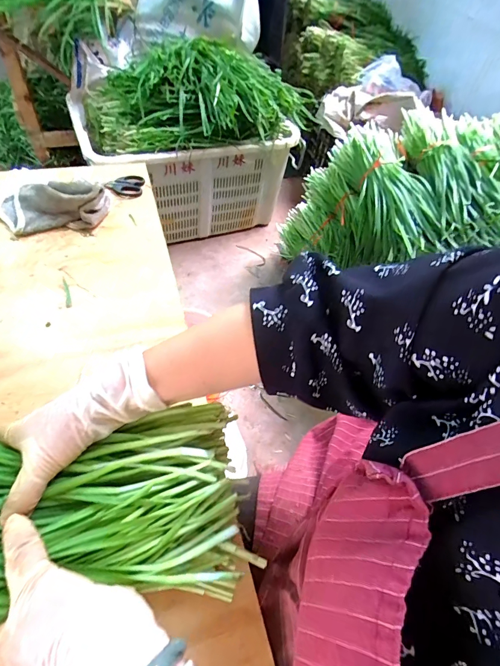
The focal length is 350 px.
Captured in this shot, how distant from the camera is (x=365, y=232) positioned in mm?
911

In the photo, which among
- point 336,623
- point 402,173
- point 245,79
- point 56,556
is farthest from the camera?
point 245,79

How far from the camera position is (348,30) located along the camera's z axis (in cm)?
155.7

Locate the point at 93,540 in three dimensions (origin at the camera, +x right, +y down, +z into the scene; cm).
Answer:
(-11.0, 14.6, 24.9)

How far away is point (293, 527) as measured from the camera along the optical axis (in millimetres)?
367

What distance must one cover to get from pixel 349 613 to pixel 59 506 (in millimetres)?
222

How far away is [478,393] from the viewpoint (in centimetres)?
18.0

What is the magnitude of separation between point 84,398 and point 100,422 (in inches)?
0.90

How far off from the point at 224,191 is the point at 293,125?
31.3cm

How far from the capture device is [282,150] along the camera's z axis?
1.20 m

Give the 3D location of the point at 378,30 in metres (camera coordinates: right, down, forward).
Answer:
(0.639, -1.504, 1.755)

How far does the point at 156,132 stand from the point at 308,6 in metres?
1.11

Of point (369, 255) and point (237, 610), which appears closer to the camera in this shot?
point (237, 610)

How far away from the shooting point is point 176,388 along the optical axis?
28.1 centimetres

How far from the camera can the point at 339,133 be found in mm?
1429

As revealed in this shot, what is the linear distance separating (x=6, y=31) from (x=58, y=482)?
1.57 m

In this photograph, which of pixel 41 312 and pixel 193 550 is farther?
pixel 41 312

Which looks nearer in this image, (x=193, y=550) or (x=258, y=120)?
(x=193, y=550)

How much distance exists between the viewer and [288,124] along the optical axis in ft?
3.85

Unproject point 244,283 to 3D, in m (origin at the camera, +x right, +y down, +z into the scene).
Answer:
(-0.019, -0.179, 1.285)

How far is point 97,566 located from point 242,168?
3.860 feet

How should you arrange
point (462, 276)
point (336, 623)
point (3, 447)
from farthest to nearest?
point (3, 447) → point (462, 276) → point (336, 623)

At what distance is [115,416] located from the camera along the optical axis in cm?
27.7
